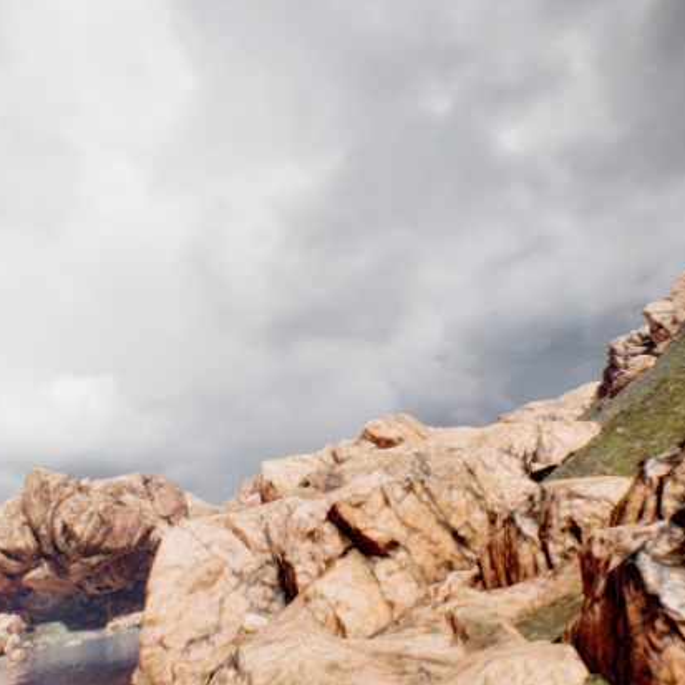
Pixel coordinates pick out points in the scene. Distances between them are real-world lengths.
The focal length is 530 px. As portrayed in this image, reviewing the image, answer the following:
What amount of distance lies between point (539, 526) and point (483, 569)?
814 cm

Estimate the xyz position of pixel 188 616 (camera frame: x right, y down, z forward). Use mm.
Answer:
(-19372, 34325, 64046)

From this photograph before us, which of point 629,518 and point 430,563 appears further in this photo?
point 430,563

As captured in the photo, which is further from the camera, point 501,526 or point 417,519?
point 417,519

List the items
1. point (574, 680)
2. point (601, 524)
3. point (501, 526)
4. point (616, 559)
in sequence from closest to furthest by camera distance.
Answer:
1. point (574, 680)
2. point (616, 559)
3. point (601, 524)
4. point (501, 526)

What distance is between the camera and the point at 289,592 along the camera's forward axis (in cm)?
6653

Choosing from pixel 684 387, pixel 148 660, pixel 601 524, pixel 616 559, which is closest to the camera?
pixel 616 559

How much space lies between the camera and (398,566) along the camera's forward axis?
197 feet

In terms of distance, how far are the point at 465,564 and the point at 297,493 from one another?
26316mm

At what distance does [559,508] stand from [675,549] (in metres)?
27.0

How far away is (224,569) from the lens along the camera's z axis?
227 ft

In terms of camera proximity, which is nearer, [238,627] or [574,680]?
[574,680]

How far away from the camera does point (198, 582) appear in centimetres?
6680

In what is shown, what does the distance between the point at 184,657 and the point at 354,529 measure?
24.8m

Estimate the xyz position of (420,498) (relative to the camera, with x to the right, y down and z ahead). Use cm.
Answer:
(901, 1925, 6494)

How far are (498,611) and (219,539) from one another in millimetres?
46250

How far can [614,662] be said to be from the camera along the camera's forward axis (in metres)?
18.0

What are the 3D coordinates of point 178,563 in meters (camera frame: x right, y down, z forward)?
(-22.17, 29.87, 68.84)

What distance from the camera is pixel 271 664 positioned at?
2616 cm

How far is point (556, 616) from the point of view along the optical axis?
3183 centimetres

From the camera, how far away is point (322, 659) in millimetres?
26183

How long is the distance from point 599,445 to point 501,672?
192 ft

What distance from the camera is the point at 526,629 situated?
3174cm
